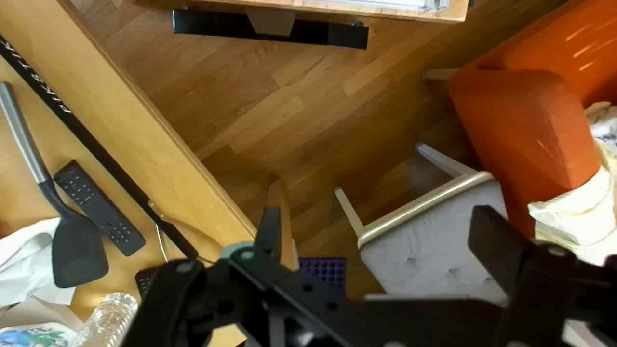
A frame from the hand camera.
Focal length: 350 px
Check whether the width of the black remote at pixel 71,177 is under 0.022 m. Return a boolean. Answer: False
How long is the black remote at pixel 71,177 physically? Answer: 0.178 m
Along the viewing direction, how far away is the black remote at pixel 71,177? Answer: 0.577 m
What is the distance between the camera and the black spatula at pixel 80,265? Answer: 0.597 m
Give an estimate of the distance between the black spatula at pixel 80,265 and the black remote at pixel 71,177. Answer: 0.151 m
